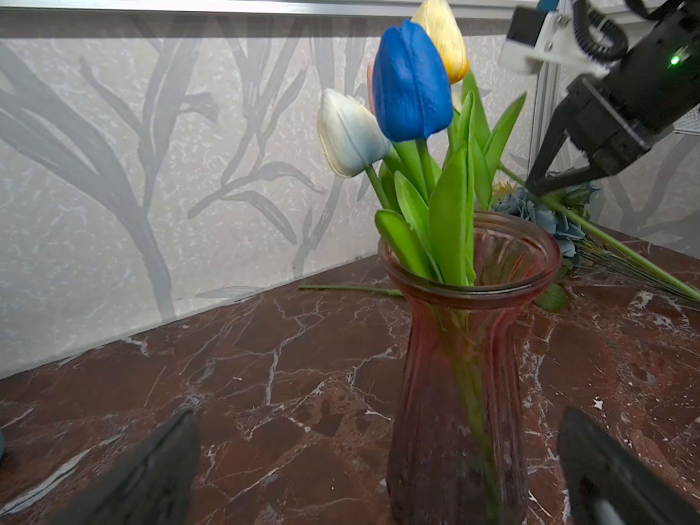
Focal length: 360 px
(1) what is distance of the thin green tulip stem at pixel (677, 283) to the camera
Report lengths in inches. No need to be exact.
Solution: ~21 inches
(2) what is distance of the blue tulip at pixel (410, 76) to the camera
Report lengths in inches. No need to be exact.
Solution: ~5 inches
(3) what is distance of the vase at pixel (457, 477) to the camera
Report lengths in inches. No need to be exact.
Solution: ~9 inches
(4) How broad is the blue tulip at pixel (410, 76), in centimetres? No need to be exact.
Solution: ~3 centimetres
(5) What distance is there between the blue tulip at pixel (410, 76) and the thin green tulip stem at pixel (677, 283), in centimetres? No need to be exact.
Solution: ~60 centimetres
